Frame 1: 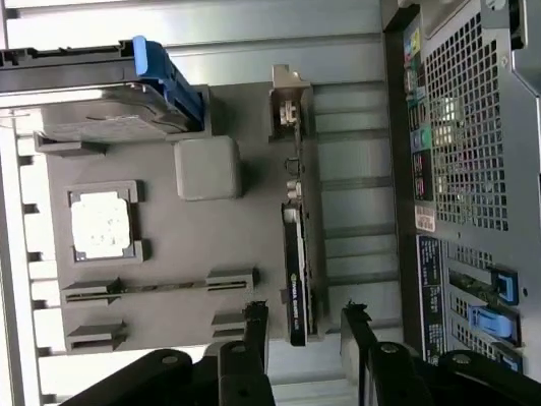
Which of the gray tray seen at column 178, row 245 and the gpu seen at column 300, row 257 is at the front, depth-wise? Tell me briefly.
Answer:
Closer: the gpu
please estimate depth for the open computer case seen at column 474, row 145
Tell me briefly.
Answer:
213 mm, roughly.
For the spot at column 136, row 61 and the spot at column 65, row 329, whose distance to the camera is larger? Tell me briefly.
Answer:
I'd go with the spot at column 65, row 329.
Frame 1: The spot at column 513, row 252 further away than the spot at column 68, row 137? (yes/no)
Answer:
No
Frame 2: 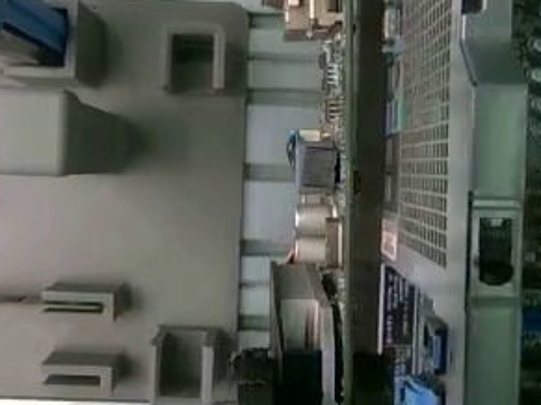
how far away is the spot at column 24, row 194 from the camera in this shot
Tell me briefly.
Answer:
Approximately 376 mm.
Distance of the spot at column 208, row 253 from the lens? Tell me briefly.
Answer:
Around 378 mm.
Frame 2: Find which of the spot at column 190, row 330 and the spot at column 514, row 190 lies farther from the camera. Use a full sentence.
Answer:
The spot at column 190, row 330 is the more distant one.
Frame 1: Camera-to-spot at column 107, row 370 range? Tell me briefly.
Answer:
Depth: 336 mm.
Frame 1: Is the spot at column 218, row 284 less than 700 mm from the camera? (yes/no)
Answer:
Yes
